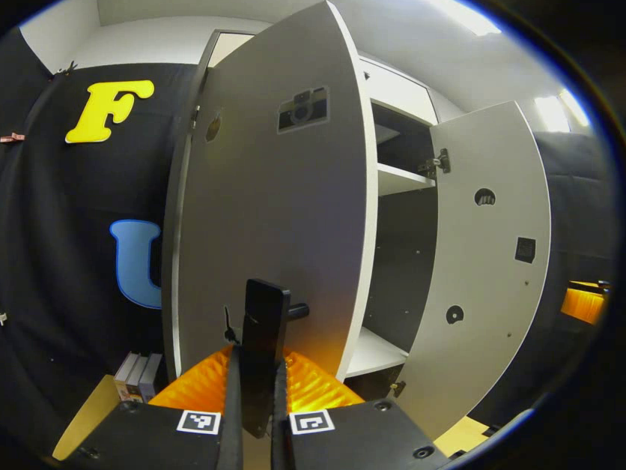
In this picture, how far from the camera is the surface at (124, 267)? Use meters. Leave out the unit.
0.547
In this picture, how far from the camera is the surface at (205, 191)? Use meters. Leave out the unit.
0.245
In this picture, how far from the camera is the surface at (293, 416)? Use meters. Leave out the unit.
0.063
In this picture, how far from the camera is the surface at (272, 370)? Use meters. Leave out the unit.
0.113
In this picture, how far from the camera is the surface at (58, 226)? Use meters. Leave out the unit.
0.416
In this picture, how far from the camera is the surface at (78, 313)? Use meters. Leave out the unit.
0.455
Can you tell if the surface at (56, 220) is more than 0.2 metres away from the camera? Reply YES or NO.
YES
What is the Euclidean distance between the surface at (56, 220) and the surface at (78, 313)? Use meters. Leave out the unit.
0.365
